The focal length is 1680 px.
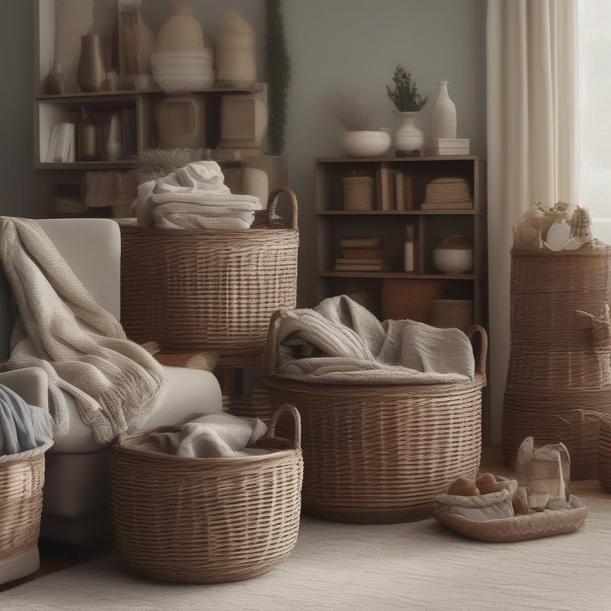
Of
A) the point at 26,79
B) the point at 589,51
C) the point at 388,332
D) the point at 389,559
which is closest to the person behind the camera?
the point at 389,559

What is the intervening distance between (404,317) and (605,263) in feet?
4.56

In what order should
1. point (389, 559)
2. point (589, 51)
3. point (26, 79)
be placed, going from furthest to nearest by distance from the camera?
point (26, 79), point (589, 51), point (389, 559)

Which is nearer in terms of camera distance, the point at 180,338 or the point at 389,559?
the point at 389,559

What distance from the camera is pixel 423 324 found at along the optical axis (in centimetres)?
534

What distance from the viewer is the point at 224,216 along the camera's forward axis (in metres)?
5.42

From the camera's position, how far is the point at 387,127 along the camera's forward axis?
776 cm

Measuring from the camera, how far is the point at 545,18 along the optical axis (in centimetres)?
698

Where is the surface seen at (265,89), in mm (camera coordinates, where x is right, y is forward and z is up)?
(-194, 8111, 1042)

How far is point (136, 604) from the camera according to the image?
3669 mm

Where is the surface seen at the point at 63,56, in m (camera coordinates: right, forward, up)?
(-1.28, 8.88, 1.31)

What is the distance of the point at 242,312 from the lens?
5.48 meters

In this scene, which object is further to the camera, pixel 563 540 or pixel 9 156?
pixel 9 156

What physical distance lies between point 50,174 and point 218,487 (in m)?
5.54

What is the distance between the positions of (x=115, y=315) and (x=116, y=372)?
2.15 ft

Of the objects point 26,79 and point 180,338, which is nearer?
point 180,338

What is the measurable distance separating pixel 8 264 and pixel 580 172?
3297 mm

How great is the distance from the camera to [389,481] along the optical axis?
4.76 metres

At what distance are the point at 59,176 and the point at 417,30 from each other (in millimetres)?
2340

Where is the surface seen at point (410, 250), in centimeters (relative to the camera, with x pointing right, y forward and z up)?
(46, 744, 24)

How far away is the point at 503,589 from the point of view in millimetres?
3838

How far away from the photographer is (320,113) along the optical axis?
26.4 feet

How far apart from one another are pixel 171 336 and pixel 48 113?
3699 millimetres
